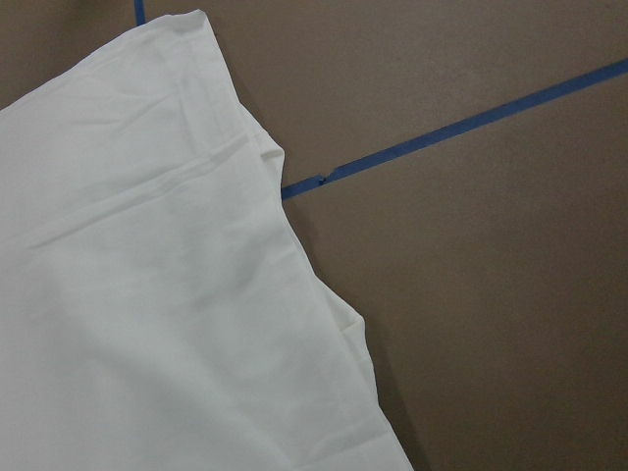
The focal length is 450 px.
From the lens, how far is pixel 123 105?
421 mm

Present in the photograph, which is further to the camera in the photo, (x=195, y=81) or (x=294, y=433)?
(x=195, y=81)

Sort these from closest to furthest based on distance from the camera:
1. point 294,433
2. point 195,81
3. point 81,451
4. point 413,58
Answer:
point 294,433
point 81,451
point 413,58
point 195,81

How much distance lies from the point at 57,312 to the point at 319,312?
209mm

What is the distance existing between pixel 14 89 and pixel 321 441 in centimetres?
47.1

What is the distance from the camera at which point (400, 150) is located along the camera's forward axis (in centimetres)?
32.7

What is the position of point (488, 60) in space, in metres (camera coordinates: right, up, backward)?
(0.127, 0.128, -0.334)

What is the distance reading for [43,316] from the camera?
0.353 meters

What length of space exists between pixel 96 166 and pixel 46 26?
22.2 cm

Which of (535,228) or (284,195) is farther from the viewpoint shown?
(284,195)

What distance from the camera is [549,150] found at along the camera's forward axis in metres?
0.298

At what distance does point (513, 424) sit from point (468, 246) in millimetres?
105

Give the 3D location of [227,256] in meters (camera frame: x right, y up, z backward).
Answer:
(-0.064, -0.016, -0.330)

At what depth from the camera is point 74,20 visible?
490 millimetres

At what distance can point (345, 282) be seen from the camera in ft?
0.995

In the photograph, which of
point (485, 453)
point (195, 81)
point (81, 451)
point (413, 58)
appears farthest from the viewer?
point (195, 81)

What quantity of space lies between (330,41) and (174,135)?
0.155 m

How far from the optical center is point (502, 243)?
11.19 inches

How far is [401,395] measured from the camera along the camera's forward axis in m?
0.270

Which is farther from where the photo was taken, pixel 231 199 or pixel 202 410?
pixel 231 199

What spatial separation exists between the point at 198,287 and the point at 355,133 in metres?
0.162

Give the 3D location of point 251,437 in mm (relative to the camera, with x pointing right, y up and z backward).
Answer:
(-39, -125, -279)

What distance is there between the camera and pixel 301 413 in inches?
10.90
